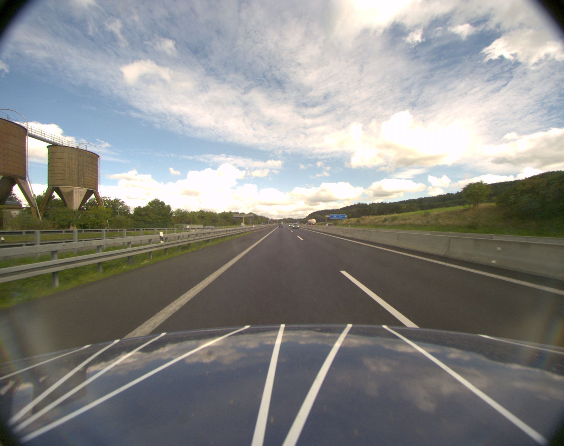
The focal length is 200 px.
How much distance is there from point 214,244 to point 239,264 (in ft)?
29.2

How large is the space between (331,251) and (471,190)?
3327cm

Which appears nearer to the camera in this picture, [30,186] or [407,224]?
[30,186]

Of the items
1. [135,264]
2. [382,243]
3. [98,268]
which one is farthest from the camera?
[382,243]

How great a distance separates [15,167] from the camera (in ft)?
85.6

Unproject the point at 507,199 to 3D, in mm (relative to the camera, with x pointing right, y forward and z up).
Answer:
(28997, 25579, 3325)

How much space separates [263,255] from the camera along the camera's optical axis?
10631 millimetres

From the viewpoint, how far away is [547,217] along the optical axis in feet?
66.7

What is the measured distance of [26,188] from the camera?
2723cm

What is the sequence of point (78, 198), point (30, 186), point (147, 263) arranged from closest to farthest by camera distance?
1. point (147, 263)
2. point (30, 186)
3. point (78, 198)

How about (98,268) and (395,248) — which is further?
(395,248)

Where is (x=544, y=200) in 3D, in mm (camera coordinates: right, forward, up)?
(27475, 20851, 2650)

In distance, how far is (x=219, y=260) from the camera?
940cm

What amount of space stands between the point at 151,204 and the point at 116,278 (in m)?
81.0

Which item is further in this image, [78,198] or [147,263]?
[78,198]

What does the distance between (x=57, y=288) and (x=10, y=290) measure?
2.65ft

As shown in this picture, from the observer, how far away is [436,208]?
4290 centimetres

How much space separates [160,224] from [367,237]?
77.3 m

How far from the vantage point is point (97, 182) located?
37.5 metres

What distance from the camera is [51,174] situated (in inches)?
1317

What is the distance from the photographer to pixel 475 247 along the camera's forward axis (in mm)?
6750

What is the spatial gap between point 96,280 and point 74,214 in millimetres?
27483

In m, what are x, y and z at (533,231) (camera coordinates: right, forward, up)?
(25.19, 19.95, -0.63)
